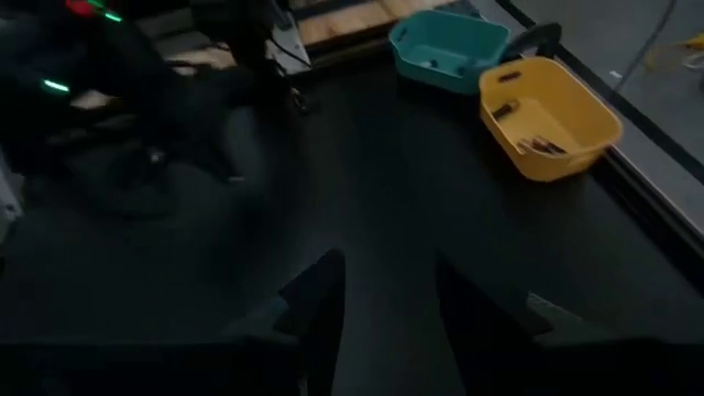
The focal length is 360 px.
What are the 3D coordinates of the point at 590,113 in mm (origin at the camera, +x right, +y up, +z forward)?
(272, 98, 408)

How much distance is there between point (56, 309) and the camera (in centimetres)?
39.5

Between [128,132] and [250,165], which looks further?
[128,132]

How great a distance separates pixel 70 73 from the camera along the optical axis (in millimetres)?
278

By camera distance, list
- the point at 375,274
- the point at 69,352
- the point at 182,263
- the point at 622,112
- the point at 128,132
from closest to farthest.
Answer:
the point at 69,352 → the point at 375,274 → the point at 182,263 → the point at 128,132 → the point at 622,112

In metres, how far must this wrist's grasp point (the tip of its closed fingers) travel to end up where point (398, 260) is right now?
0.281

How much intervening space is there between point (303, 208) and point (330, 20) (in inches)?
16.82

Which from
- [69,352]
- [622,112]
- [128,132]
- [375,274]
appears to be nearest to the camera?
[69,352]

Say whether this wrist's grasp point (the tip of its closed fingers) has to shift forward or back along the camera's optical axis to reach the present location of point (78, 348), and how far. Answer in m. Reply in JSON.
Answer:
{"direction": "back", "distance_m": 0.075}

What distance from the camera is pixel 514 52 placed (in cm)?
51.2

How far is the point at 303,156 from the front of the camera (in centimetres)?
48.3

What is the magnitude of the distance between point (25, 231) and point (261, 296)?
352 mm

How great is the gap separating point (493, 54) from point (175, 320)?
1.782 ft

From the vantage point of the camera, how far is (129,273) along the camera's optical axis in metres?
0.411

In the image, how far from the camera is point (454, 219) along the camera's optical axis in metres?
0.403

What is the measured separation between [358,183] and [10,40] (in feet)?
1.086

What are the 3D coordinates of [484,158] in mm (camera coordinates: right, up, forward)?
(164, 50, 448)

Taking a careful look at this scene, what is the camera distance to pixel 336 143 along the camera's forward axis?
19.34 inches

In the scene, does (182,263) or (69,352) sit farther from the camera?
(182,263)

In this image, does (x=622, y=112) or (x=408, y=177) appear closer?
(x=408, y=177)

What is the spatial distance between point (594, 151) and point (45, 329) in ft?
2.034

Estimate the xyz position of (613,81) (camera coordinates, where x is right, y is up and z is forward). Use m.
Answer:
(1.243, 0.561, 1.694)

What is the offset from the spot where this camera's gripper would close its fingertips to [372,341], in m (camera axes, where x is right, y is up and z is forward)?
(0.006, -0.118, 0.231)

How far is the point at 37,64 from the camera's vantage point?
260mm

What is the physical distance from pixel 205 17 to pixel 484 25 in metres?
0.386

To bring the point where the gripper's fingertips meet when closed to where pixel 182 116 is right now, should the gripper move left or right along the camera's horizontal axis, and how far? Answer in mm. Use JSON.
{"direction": "left", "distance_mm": 166}

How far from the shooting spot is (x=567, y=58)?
1.829 meters
